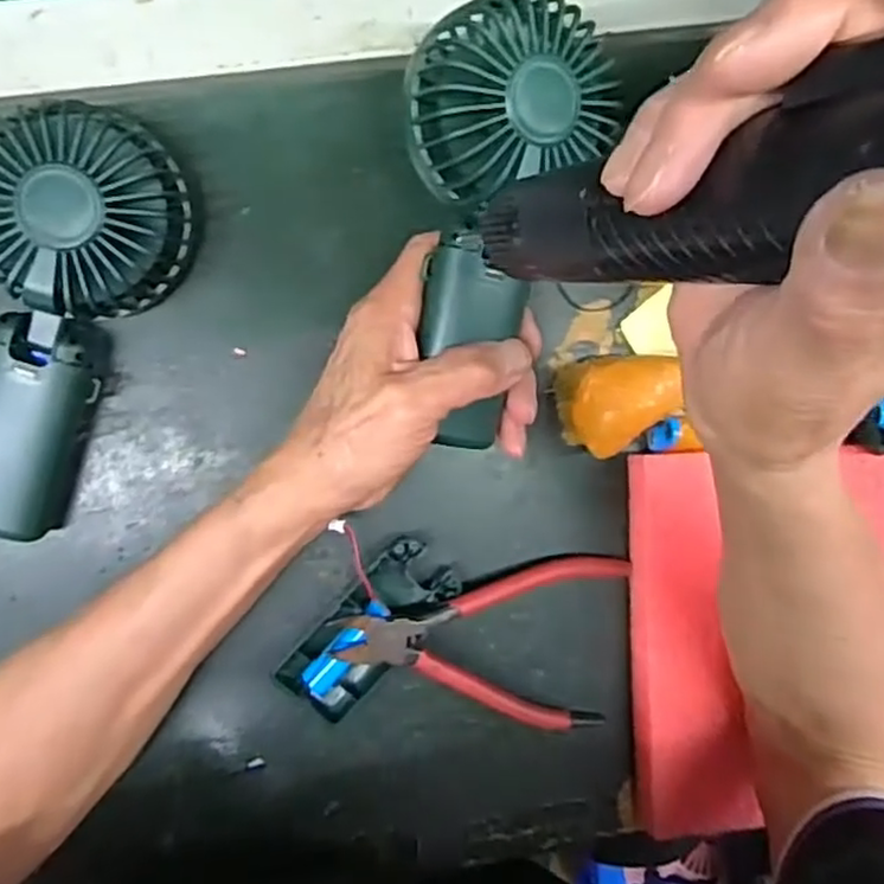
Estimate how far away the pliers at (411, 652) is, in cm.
37.9
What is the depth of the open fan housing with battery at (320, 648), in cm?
37.5
